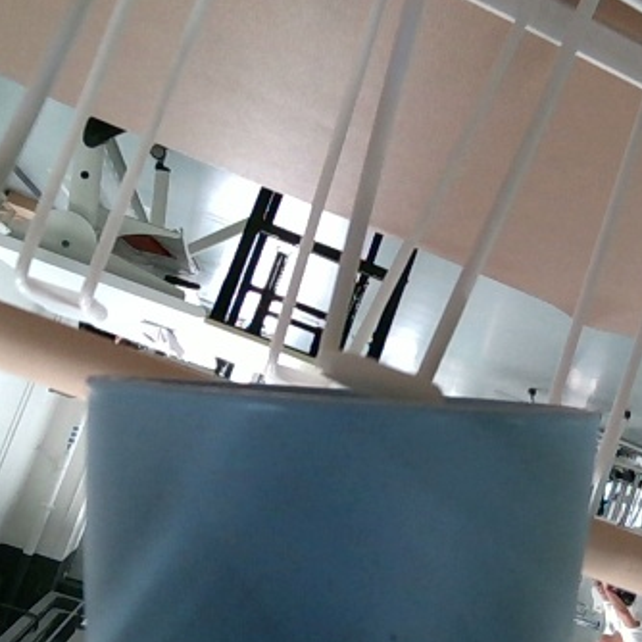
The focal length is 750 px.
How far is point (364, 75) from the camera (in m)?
0.332
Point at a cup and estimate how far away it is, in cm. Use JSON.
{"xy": [327, 619], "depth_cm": 8.9}
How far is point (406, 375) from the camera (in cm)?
12.7
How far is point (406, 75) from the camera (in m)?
0.317
